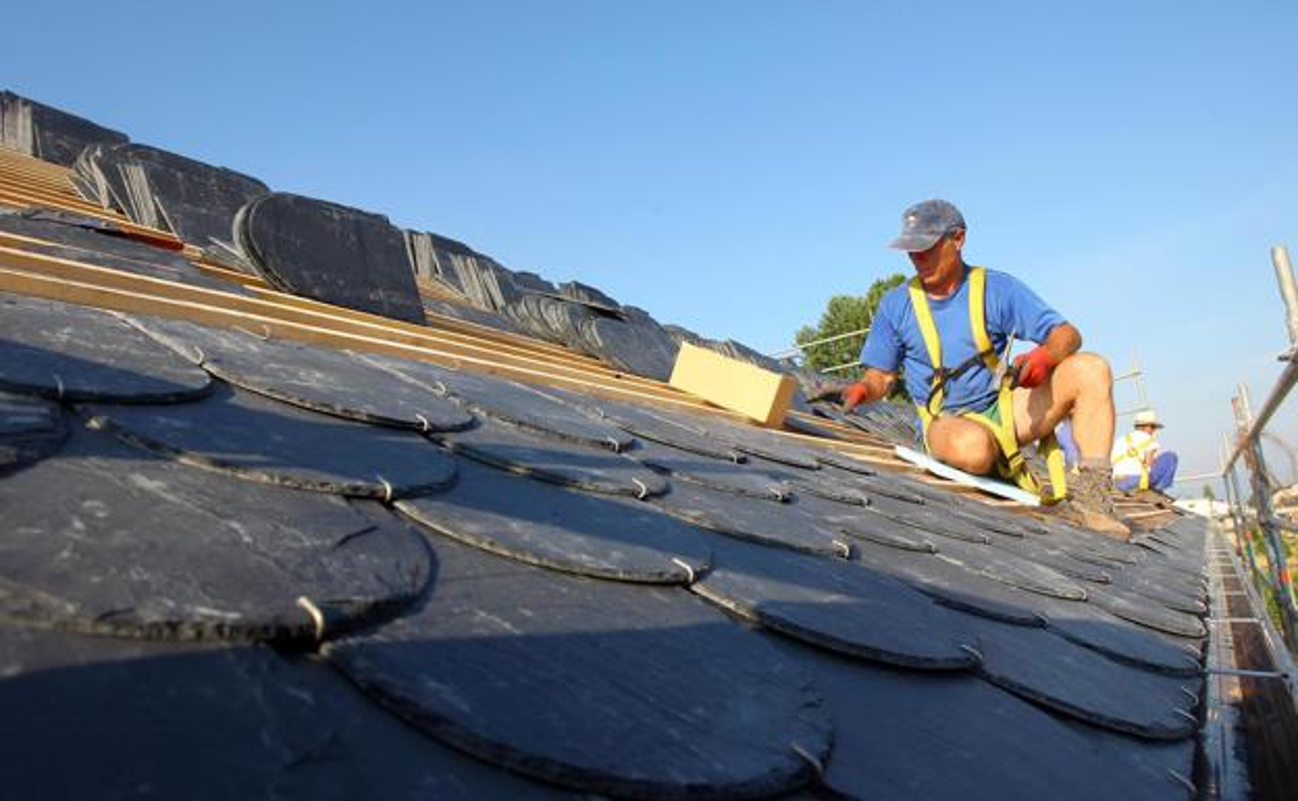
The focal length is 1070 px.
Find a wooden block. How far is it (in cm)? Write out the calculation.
Location: (733, 383)
Edge pixels: (677, 363), (787, 404)
Size in the image = sqrt((787 - 677)^2 + (404 - 363)^2) = 117 px
Actual size: about 29.5 cm
Distance from the camera = focal length * actual size / size in the image = 1070 * 29.5 / 117 = 269.8 cm
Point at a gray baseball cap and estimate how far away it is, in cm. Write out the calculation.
Location: (926, 225)
Edge pixels: (889, 244), (957, 209)
Size in the image = sqrt((957 - 889)^2 + (244 - 209)^2) = 76 px
Actual size: about 19.7 cm
Distance from the camera = focal length * actual size / size in the image = 1070 * 19.7 / 76 = 277.4 cm
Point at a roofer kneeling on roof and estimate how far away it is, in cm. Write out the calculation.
Location: (976, 371)
Edge pixels: (893, 242), (1126, 533)
Size in the image = sqrt((1126 - 893)^2 + (533 - 242)^2) = 373 px
Actual size: about 97.3 cm
Distance from the camera = focal length * actual size / size in the image = 1070 * 97.3 / 373 = 279.1 cm
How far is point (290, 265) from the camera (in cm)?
226.3
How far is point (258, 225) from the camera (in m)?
2.239
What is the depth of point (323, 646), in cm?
94.4
